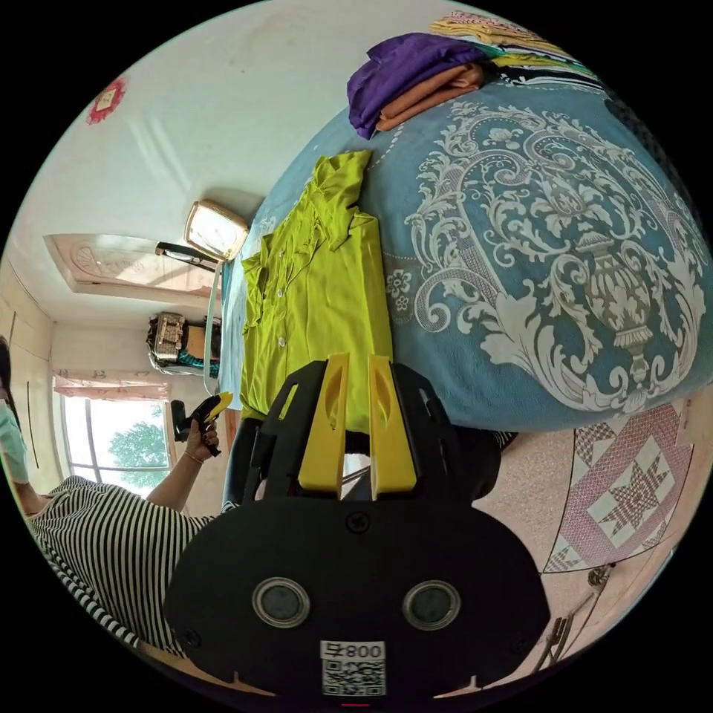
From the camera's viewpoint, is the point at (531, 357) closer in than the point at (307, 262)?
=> yes
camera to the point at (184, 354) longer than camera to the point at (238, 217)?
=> yes
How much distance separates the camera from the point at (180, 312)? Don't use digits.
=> two hundred twenty-two centimetres
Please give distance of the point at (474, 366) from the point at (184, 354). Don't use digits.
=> three hundred forty centimetres
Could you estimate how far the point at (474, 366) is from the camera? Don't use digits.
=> twenty centimetres
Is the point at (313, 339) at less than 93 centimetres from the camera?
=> yes
